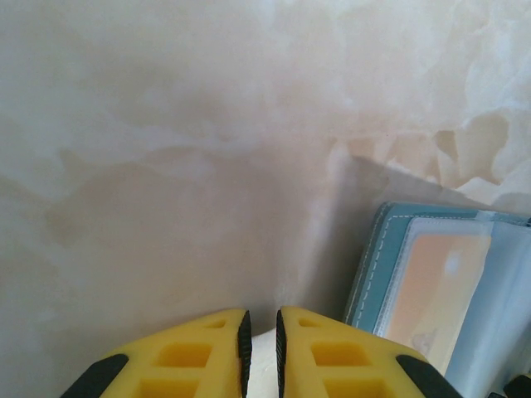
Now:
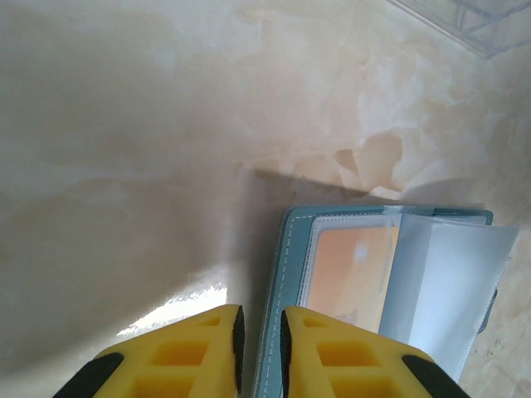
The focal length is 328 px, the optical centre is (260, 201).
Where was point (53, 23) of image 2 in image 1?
out of view
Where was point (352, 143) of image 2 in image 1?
[455, 122]
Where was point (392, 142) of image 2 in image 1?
[498, 125]
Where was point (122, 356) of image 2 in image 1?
on the gripper
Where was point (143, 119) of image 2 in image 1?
[233, 77]
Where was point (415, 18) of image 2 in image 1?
out of view
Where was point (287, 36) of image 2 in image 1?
out of view
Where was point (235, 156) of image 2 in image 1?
[329, 129]
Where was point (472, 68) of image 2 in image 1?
out of view
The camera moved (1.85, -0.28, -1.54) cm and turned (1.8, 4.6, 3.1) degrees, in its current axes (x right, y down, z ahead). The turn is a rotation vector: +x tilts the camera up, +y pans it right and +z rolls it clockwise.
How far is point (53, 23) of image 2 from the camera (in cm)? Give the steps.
In image 1: out of view, so can't triangulate
Depth by eye ≈ 7.5 cm
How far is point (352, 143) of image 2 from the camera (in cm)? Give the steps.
In image 1: (455, 122)
Lens distortion: small
With the camera's turn undone = (455, 122) rotated by (-1.8, -4.6, -3.1) degrees = (416, 127)
Parallax in x = 416 - 352 = 64 px
Pixels from centre = 416 - 260 = 156 px
Depth = (focal length * move right - pixels from centre * move ahead) / parallax = (328 * 1.85 - 156 * (-1.54)) / 64 = (606.8 - (-240.24)) / 64 = 847.04 / 64 = 13.2 cm
